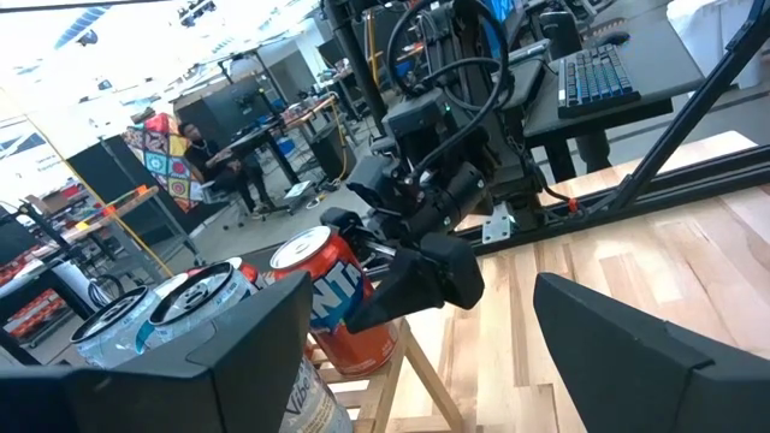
<question>Which way do you tap the silver can near column 218, row 288, left or right in this view, to close the gap between it and the label near column 338, row 288?</question>
<answer>right</answer>
<question>Suppose the silver can near column 218, row 288 gets nudged to the left in the picture; would it end up more centred?</question>
<answer>no</answer>
<question>Seen from the wrist camera, if the arm fetches the label near column 338, row 288 and brings it back to the gripper's starting point, is the trip back a move to the left?</question>
<answer>no</answer>
